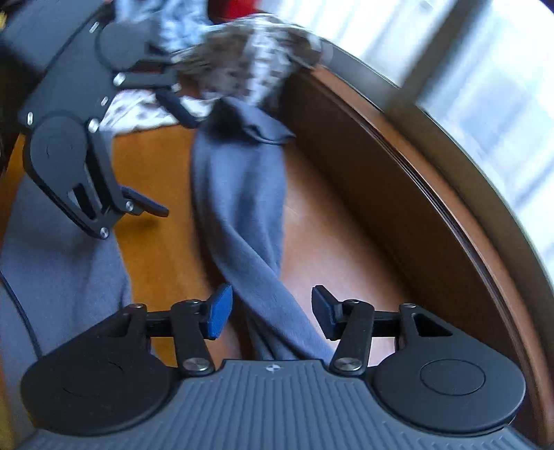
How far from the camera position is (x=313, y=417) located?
0.139ft

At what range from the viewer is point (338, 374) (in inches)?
2.23

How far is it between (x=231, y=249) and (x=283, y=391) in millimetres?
163

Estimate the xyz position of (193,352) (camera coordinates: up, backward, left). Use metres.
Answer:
(-0.031, -0.063, 0.025)

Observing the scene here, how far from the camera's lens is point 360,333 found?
75 millimetres

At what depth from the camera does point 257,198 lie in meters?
0.251

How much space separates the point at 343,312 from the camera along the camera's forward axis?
0.328 ft

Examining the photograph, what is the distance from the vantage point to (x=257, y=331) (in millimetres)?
184

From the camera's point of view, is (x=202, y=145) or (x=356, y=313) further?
(x=202, y=145)

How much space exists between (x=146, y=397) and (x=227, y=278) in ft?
0.521

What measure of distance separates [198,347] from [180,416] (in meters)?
0.026

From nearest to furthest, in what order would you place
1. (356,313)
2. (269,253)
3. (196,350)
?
(196,350)
(356,313)
(269,253)

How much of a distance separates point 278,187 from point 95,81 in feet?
0.690

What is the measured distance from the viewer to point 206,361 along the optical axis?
0.059m

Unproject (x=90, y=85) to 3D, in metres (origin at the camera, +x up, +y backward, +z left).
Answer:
(0.100, -0.109, 0.125)

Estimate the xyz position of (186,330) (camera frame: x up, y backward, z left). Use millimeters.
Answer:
(-29, -75, 30)

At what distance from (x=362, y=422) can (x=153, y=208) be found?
213mm

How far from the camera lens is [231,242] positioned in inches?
8.23

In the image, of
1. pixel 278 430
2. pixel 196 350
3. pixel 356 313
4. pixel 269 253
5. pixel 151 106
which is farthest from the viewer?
pixel 151 106

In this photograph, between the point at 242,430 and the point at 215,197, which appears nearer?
the point at 242,430

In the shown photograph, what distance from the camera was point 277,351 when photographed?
17.7 centimetres

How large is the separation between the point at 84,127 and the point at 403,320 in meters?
0.201

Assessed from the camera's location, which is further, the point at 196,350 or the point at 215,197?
the point at 215,197
